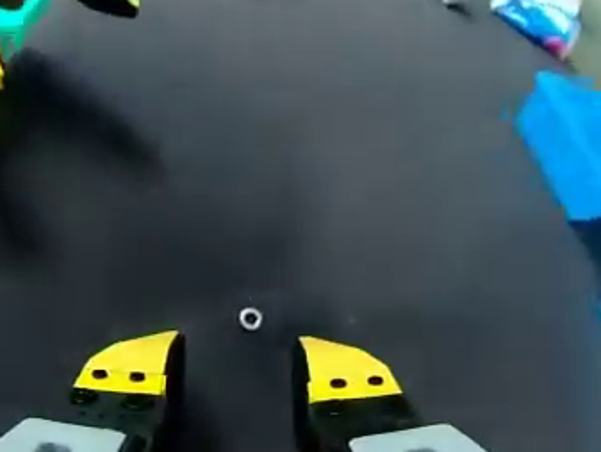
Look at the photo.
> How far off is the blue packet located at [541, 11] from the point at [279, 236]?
20.2 inches
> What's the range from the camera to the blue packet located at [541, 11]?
15.6 inches
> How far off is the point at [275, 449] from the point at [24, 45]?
12.1 inches
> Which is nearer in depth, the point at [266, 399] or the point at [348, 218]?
the point at [266, 399]
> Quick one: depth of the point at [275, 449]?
5.3 inches
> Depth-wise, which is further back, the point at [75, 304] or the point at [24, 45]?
the point at [24, 45]
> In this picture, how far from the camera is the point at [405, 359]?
6.6 inches
